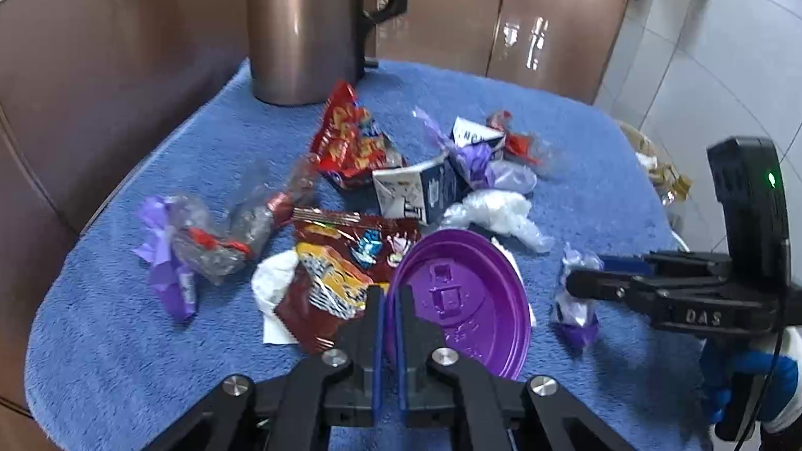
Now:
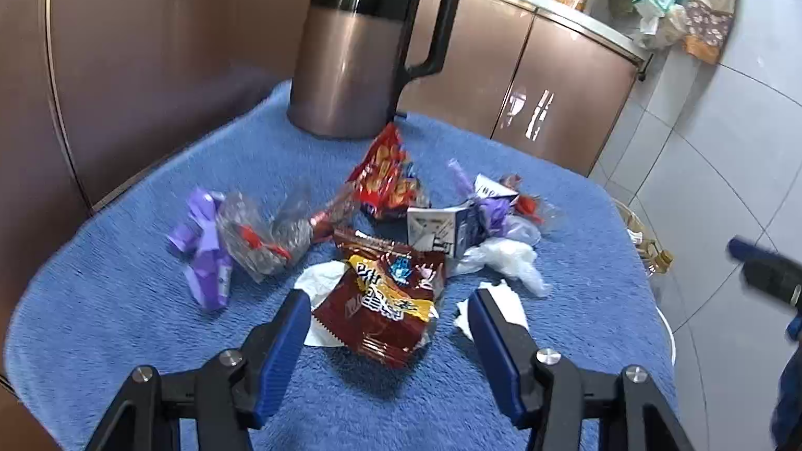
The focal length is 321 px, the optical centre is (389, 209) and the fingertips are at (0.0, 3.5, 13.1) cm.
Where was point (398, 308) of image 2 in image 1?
[351, 302]
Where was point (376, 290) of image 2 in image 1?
[323, 285]
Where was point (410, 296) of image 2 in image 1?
[373, 280]
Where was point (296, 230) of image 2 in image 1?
[253, 219]
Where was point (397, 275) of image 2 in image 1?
[364, 253]
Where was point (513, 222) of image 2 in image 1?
[501, 168]
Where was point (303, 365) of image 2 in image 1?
[274, 366]
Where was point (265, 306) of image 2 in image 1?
[234, 306]
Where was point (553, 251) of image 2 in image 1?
[555, 194]
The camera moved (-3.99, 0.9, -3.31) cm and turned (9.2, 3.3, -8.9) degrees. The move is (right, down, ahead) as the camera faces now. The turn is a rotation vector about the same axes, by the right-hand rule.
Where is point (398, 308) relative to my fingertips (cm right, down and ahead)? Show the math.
Match in image 1: (351, 302)
Lens distortion: small
With the camera's turn undone = (351, 302) rotated by (-9.2, -3.3, 8.9) degrees = (310, 353)
Shift in x = 310 − 398 = -88 px
Pixels from centre = 310 − 389 = -79 px
Depth = (focal length × move right − pixels from centre × move ahead) ÷ shift = (321 × (-3.99) − (-79) × (-3.31)) ÷ (-88) = (-1280.79 − 261.49) ÷ (-88) = -1542.28 ÷ (-88) = 17.5 cm
Right of the camera ≈ 0.5 cm
Down from the camera ≈ 5.6 cm
From the fingertips = (right, down, depth) − fingertips = (0.5, 5.6, 17.5) − (0.0, 3.5, 13.1) = (0.5, 2.1, 4.4) cm
Between the fingers? no
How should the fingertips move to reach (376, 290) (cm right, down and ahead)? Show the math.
Match in image 1: (323, 285)
Lens distortion: small
With the camera's turn undone = (323, 285) rotated by (-9.2, -3.3, 8.9) degrees = (284, 330)
Shift in x = 284 − 376 = -92 px
Pixels from centre = 284 − 389 = -105 px
Depth = (focal length × move right − pixels from centre × move ahead) ÷ shift = (321 × (-3.99) − (-105) × (-3.31)) ÷ (-92) = (-1280.79 − 347.55) ÷ (-92) = -1628.34 ÷ (-92) = 17.7 cm
Right of the camera = (x − centre x) × depth ÷ focal length = (376 − 389) × 17.7 ÷ 321 = -0.7 cm
Down from the camera = (y − centre y) × depth ÷ focal length = (290 − 209) × 17.7 ÷ 321 = 4.5 cm
From the fingertips = (right, down, depth) − fingertips = (-0.7, 4.5, 17.7) − (0.0, 3.5, 13.1) = (-0.7, 1.0, 4.6) cm
Between the fingers? no
